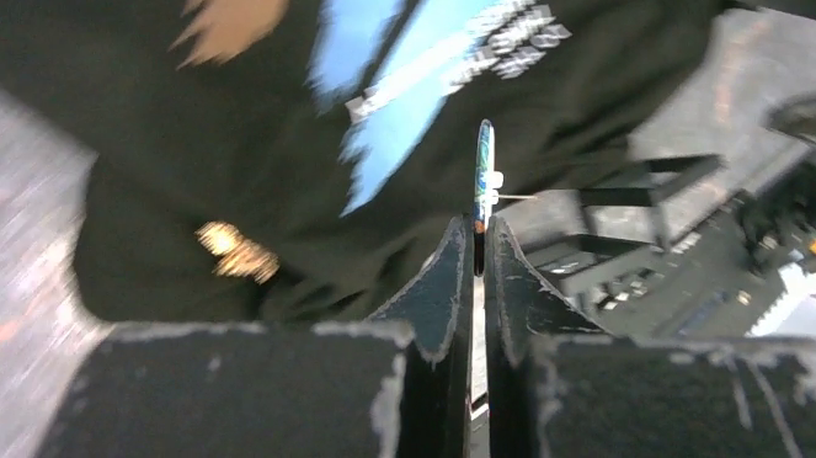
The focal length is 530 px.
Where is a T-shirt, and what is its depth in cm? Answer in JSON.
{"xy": [271, 27], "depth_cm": 25.3}
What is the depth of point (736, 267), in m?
0.460
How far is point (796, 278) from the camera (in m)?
0.507
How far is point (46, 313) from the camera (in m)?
0.224
